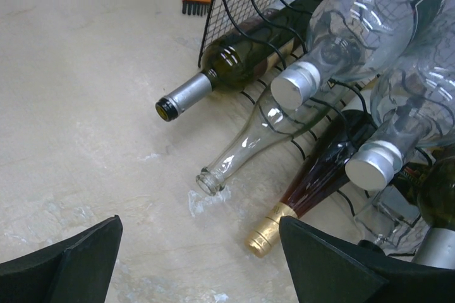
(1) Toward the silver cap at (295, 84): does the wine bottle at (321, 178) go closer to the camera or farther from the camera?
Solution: Closer.
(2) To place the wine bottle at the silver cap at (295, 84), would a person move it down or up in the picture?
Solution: Up.
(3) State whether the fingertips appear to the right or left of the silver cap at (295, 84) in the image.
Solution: Left.
